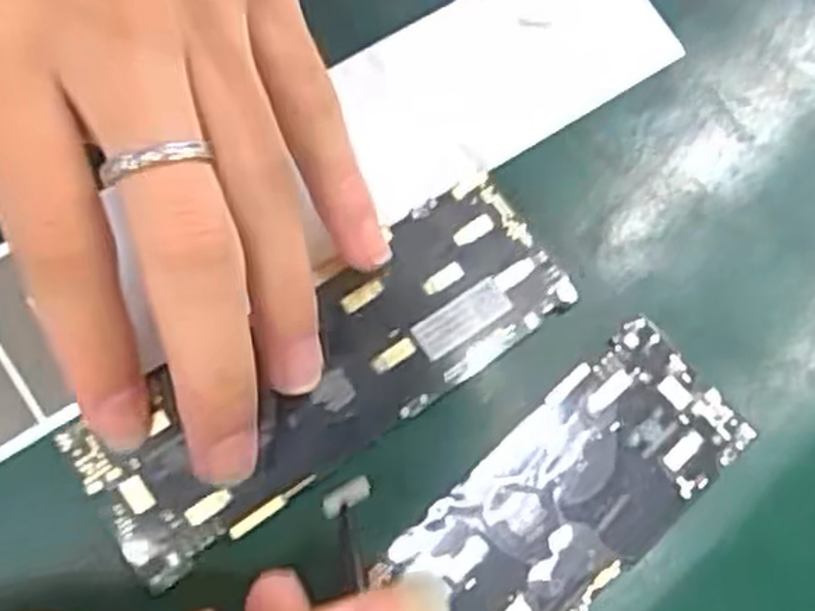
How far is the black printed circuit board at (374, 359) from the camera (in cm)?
23.3
